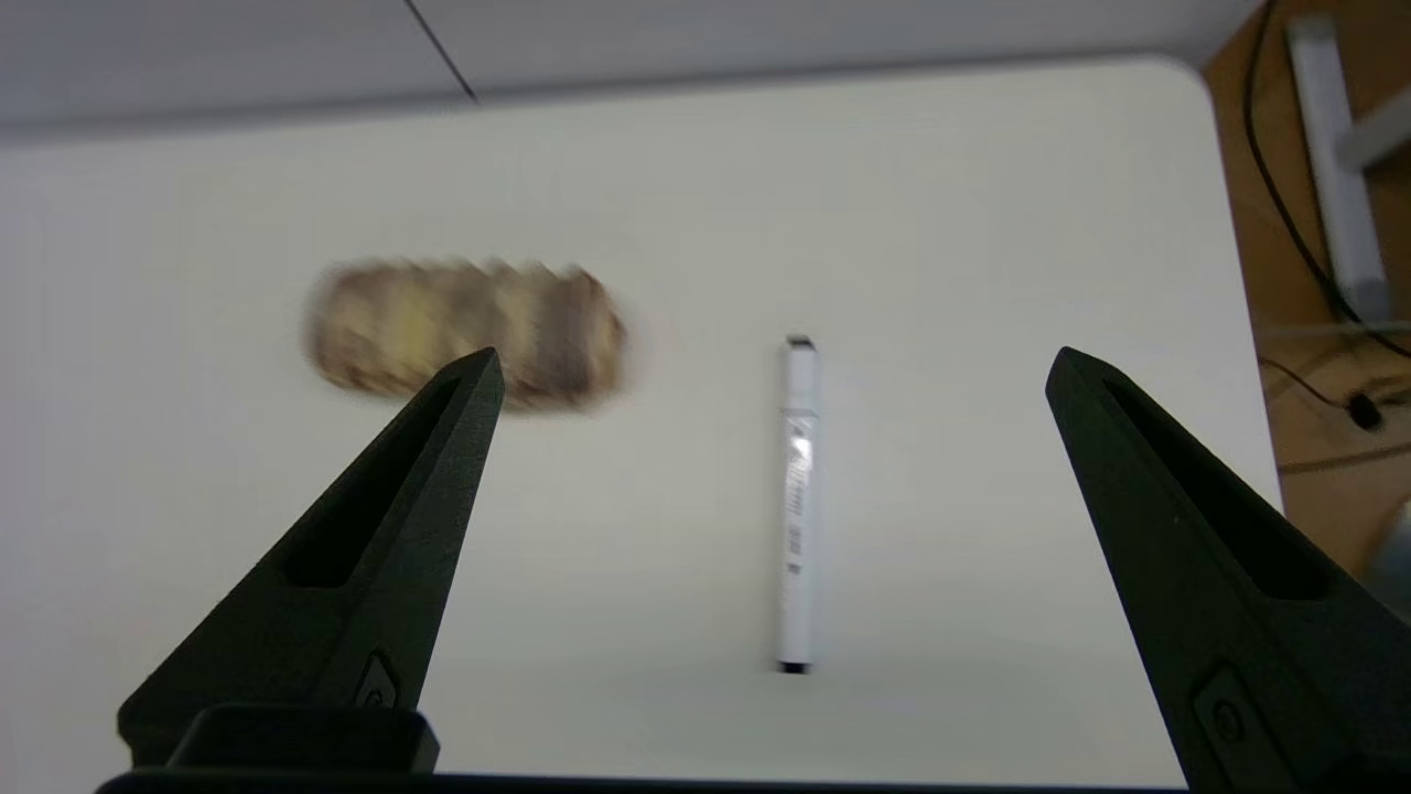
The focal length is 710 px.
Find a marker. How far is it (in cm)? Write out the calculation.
Position in the image: (800, 356)
Edges: (795, 673), (801, 337)
Apparent span = √((801 - 795)² + (673 - 337)²) = 336 px
Real span ≈ 17.9 cm
Distance from the camera = focal length · real span / apparent span = 710 · 17.9 / 336 = 37.8 cm
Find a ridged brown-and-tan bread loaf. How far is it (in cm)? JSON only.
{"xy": [409, 315], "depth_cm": 34.5}
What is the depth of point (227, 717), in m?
0.060
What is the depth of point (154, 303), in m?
0.453
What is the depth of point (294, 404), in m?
0.425
